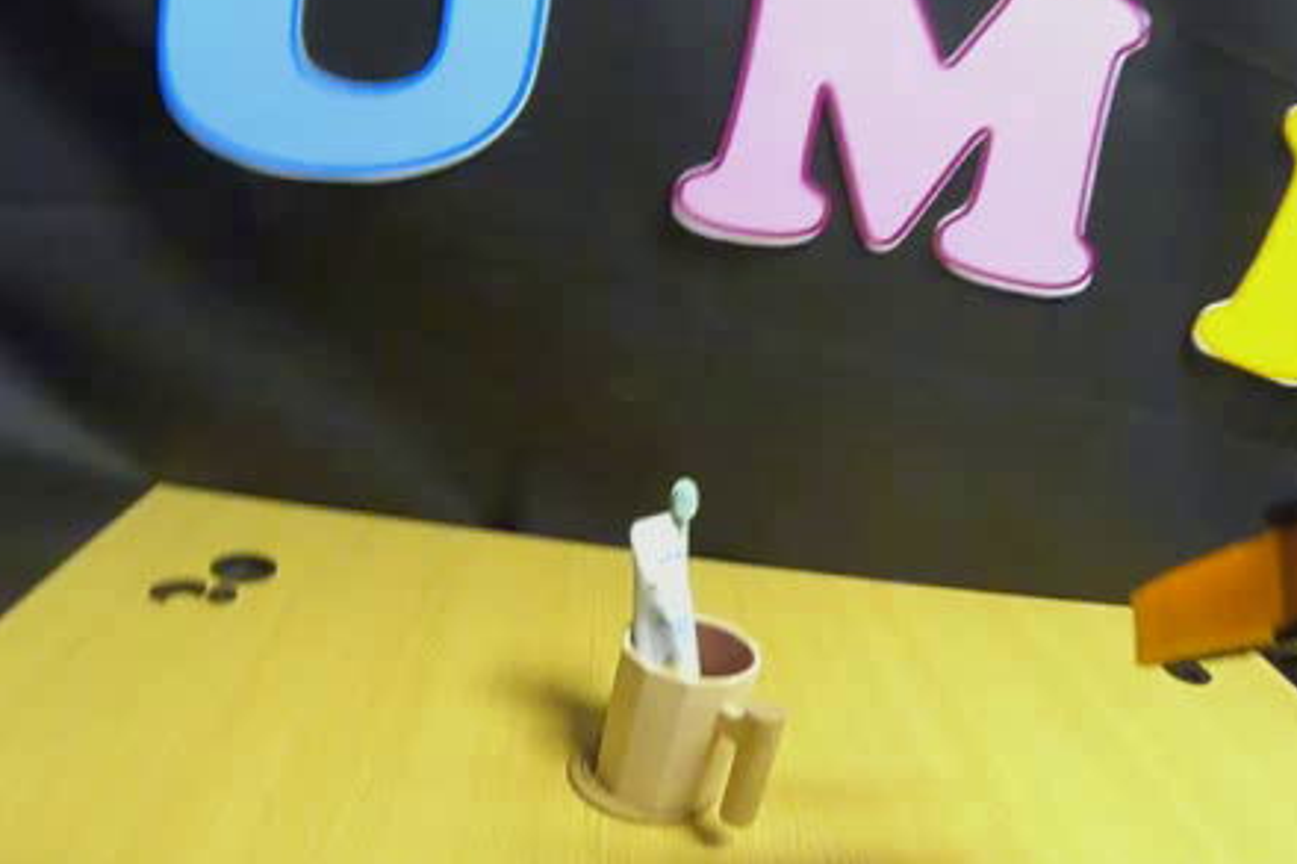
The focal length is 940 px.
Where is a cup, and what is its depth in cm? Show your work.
Position in the image: (673, 720)
Endpoints: (609, 699), (774, 754)
Span in pixels = √((774 − 609)² + (754 − 699)²) = 174 px
True span ≈ 9.2 cm
Depth = focal length × true span ÷ span in pixels = 940 × 9.2 ÷ 174 = 49.7 cm
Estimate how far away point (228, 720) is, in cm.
53.4
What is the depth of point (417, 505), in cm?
80.4
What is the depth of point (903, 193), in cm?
64.5
